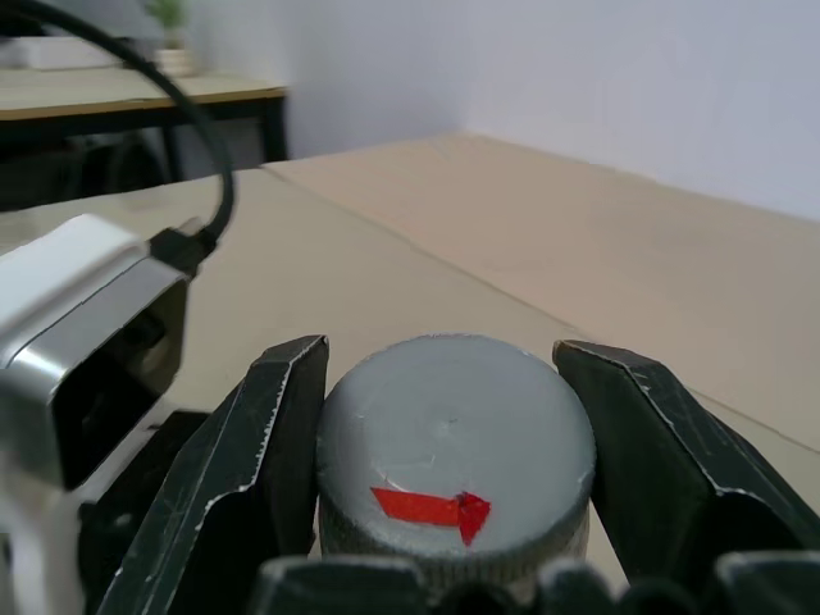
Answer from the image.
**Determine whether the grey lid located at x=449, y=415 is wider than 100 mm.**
No

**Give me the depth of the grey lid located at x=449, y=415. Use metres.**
0.084 m

